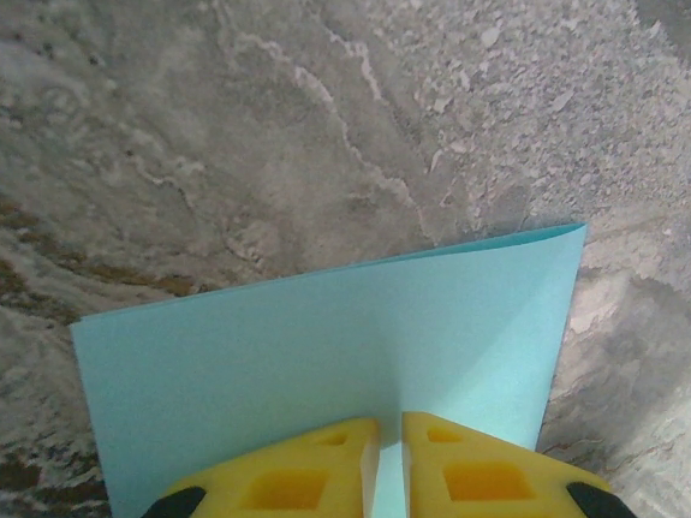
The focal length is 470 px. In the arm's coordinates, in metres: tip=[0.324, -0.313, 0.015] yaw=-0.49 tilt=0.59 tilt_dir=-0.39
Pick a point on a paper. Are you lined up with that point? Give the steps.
Paper: pixel (334, 345)
Where the gripper would land: (381, 437)
Gap right in the image ≈ -0.009 m
Gap up in the image ≈ 0.026 m
Image right, in the arm's axes = (cos(yaw), sin(yaw)) = (cos(-0.49), sin(-0.49)) = (0.882, -0.471)
Image up, in the arm's axes = (-sin(yaw), cos(yaw)) = (0.471, 0.882)
Move = gap right × image right + gap up × image up = -0.009 × (0.882, -0.471) + 0.026 × (0.471, 0.882) = (0.004, 0.027) m
Goal = tip + move = (0.324, -0.313) + (0.004, 0.027) = (0.328, -0.286) m
Length of the move = √(0.004² + 0.027²) = 0.027 m
Lined up (within 0.02 m)? 0.027 ≥ 0.02, so no
